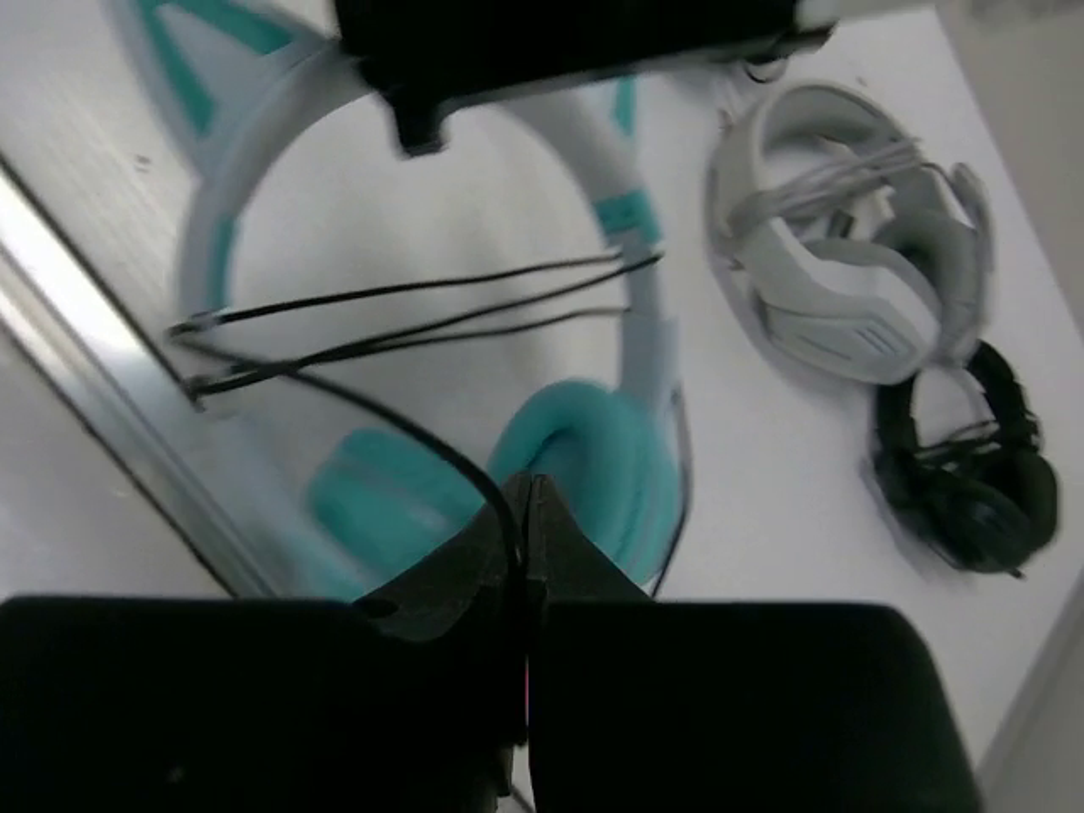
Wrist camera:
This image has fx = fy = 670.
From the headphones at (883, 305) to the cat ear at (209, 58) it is 37.0 cm.
